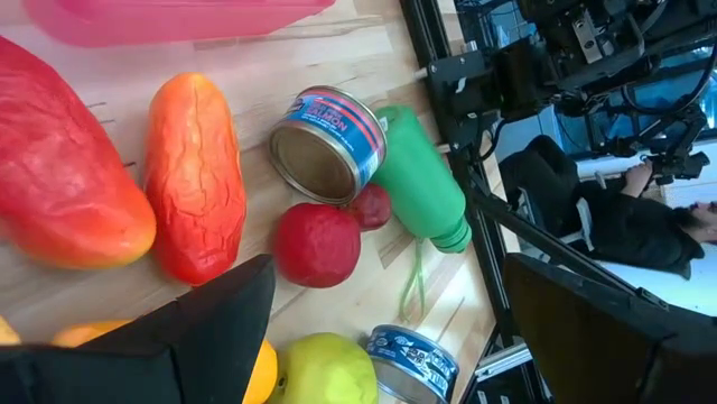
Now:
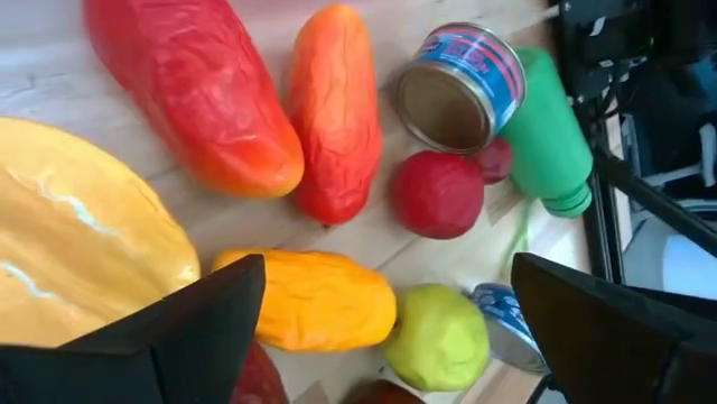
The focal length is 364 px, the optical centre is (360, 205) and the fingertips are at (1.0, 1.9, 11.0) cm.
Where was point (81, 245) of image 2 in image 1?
out of view
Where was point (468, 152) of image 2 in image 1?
[343, 201]
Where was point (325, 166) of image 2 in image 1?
[181, 228]
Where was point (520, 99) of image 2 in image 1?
[382, 152]
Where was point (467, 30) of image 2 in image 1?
[328, 93]
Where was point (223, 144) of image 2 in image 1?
[50, 215]
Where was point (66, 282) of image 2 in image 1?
out of view
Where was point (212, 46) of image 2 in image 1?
[31, 116]
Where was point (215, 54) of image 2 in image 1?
[35, 124]
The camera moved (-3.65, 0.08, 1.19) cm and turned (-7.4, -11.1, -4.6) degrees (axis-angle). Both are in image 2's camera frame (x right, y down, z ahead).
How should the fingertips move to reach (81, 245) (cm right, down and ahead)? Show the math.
In image 1: out of view, so can't triangulate
Estimated depth ≈ 12.5 cm
Right of the camera = (x − centre x) × depth / focal length = (81 − 360) × 12.5 / 364 = -9.6 cm
Down from the camera = (y − centre y) × depth / focal length = (245 − 205) × 12.5 / 364 = 1.4 cm
From the fingertips = (right, down, depth) − fingertips = (-9.6, 1.4, 12.5) − (1.0, 1.9, 11.0) = (-10.6, -0.5, 1.5) cm
Between the fingers? no
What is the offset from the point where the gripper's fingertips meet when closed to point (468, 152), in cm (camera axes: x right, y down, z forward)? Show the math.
In image 1: (343, 201)
Lens distortion: small
With the camera's turn undone = (343, 201) rotated by (7.4, 11.1, 4.6) degrees = (416, 155)
Disparity in x = 416 − 468 = -52 px
Pixels from centre = 416 − 360 = 56 px
Depth = (focal length × move right − pixels from centre × move ahead) / disparity = (364 × (-3.65) − 56 × 1.19) / (-52) = (-1328.6 − 66.64) / (-52) = -1395.24 / (-52) = 26.8 cm
Right of the camera = (x − centre x) × depth / focal length = (468 − 360) × 26.8 / 364 = 8.0 cm
Down from the camera = (y − centre y) × depth / focal length = (152 − 205) × 26.8 / 364 = -3.9 cm
From the fingertips = (right, down, depth) − fingertips = (8.0, -3.9, 26.8) − (1.0, 1.9, 11.0) = (7.0, -5.8, 15.8) cm
Between the fingers? no
